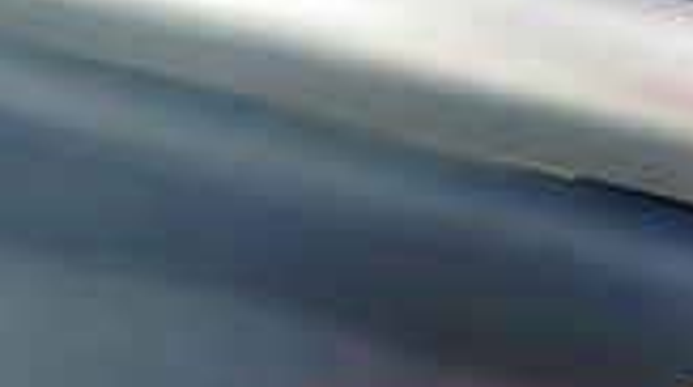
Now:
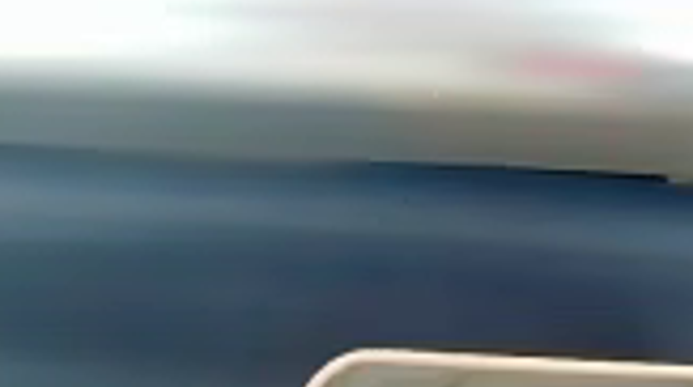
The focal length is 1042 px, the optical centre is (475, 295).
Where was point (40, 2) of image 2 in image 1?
[480, 14]
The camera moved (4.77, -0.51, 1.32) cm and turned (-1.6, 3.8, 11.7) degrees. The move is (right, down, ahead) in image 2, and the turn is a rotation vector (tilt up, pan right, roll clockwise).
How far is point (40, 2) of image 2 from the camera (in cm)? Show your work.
Match in image 1: (480, 14)
Lens distortion: small
With the camera's turn undone = (480, 14) rotated by (1.6, -3.8, -11.7) degrees = (350, -6)
Disparity in x = 350 − 40 = 310 px
Pixels from centre = 350 − 475 = -125 px
Depth = (focal length × move right − pixels from centre × move ahead) / disparity = (1042 × 4.77 − (-125) × 1.32) / 310 = (4970.34 − (-165)) / 310 = 5135.34 / 310 = 16.6 cm
